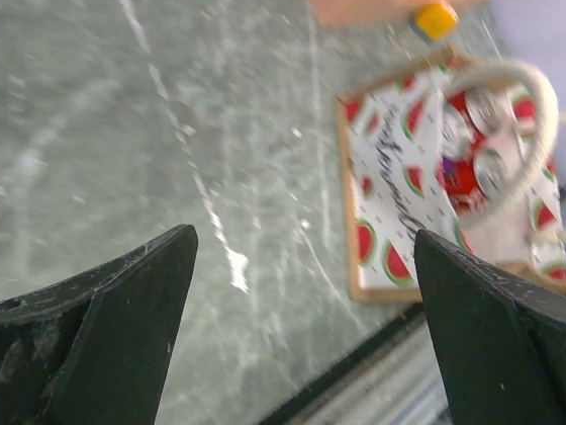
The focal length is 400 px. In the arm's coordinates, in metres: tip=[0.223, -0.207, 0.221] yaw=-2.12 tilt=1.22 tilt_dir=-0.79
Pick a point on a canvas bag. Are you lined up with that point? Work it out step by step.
Canvas bag: pixel (516, 233)
Spot straight below the gripper: (171, 266)
Error right in the picture ≈ 0.304 m
Error up in the picture ≈ 0.040 m
Picture right, in the arm's axes = (cos(yaw), sin(yaw)) = (cos(-2.12), sin(-2.12)) = (-0.522, -0.853)
Picture up, in the arm's axes = (-sin(yaw), cos(yaw)) = (0.853, -0.522)
Move = error right × picture right + error up × picture up = 0.304 × (-0.522, -0.853) + 0.040 × (0.853, -0.522) = (-0.125, -0.280) m
Target = tip + move = (0.223, -0.207) + (-0.125, -0.280) = (0.098, -0.487) m
Distance to move = √((-0.125)² + (-0.280)²) = 0.307 m
Lined up (within 0.02 m)? 0.307 ≥ 0.02, so no
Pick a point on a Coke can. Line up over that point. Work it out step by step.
Coke can: pixel (476, 179)
Spot straight below the gripper: (171, 266)
Error right in the picture ≈ 0.241 m
Error up in the picture ≈ 0.084 m
Picture right, in the arm's axes = (cos(yaw), sin(yaw)) = (cos(-2.12), sin(-2.12)) = (-0.522, -0.853)
Picture up, in the arm's axes = (-sin(yaw), cos(yaw)) = (0.853, -0.522)
Move = error right × picture right + error up × picture up = 0.241 × (-0.522, -0.853) + 0.084 × (0.853, -0.522) = (-0.054, -0.249) m
Target = tip + move = (0.223, -0.207) + (-0.054, -0.249) = (0.169, -0.456) m
Distance to move = √((-0.054)² + (-0.249)²) = 0.255 m
Already lined up (within 0.02 m)? 0.255 ≥ 0.02, so no
